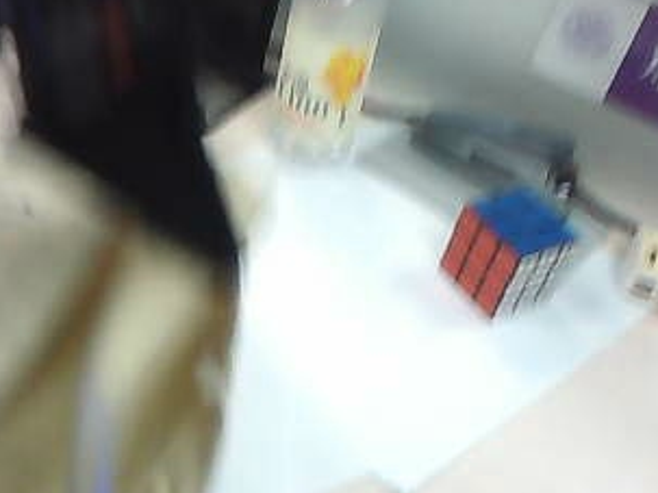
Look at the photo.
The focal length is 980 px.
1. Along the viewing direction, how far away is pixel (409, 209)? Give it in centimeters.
Measured from the camera, pixel (409, 209) is 73 centimeters away.
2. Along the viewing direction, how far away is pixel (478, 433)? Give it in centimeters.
Measured from the camera, pixel (478, 433) is 58 centimeters away.
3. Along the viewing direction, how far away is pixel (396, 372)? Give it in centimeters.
Measured from the camera, pixel (396, 372) is 60 centimeters away.
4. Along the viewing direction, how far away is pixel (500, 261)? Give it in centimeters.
Measured from the camera, pixel (500, 261) is 64 centimeters away.
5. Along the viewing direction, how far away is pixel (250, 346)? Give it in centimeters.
Measured from the camera, pixel (250, 346) is 59 centimeters away.
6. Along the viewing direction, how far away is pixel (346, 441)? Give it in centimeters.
Measured from the camera, pixel (346, 441) is 55 centimeters away.
